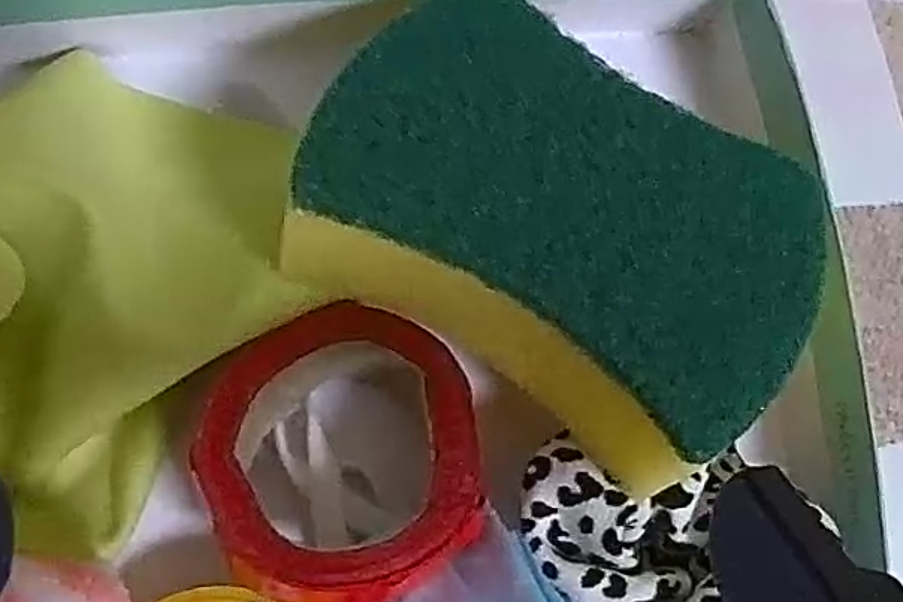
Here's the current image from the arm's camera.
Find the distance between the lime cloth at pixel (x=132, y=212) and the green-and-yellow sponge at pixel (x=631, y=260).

A straight line from the lime cloth at pixel (x=132, y=212) to the green-and-yellow sponge at pixel (x=631, y=260) would be 9.3 cm long.

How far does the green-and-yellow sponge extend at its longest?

The estimate for the length of the green-and-yellow sponge is 9.6 cm.

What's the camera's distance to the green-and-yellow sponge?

Along the camera's viewing axis, the green-and-yellow sponge is 15.2 cm out.

